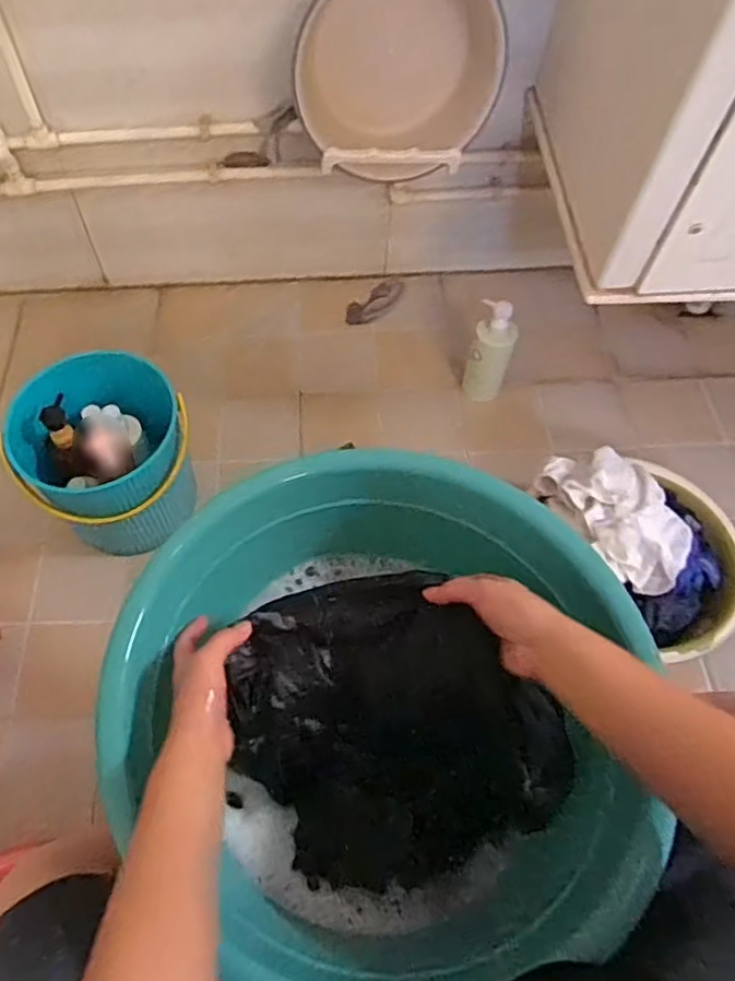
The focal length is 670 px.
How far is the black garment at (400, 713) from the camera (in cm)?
57.5
